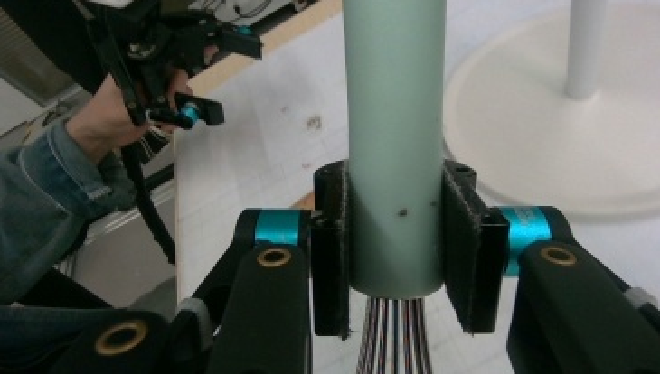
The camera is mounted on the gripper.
Please compute the straight-line distance between the surface at x=608, y=78 and the surface at x=492, y=44.
Answer: ~103 mm
What's the distance to the surface at x=492, y=44 from the camera position?
Answer: About 343 mm.
Give me the range from the camera to the surface at x=429, y=121.
Answer: That's 87 mm.
So how far is the surface at x=56, y=47 from the surface at x=201, y=351?
Answer: About 1691 mm apart.
distance from camera to the surface at x=650, y=172?
Answer: It's 226 mm away.
Work out how far the surface at x=201, y=351 is from the camera's viewpoint.
Answer: Roughly 66 mm.
For the log: distance between the surface at x=429, y=121 and the surface at x=650, y=172?
Answer: Straight line: 220 mm.
Tell me the distance from the viewpoint to the surface at x=56, y=47.
Answer: Looks like 1389 mm.
